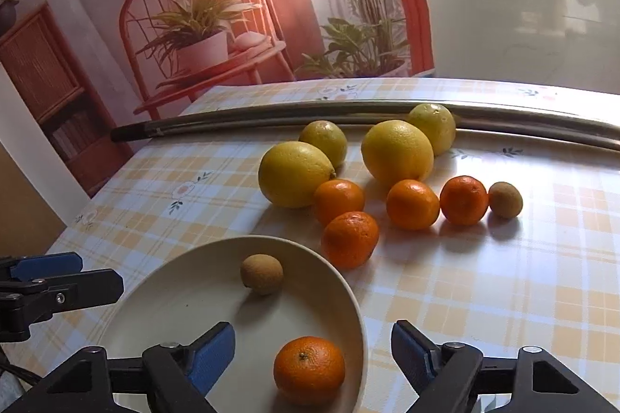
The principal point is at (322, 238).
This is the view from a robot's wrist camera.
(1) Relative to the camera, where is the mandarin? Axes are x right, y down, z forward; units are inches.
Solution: (-0.1, 2.5, 6.7)
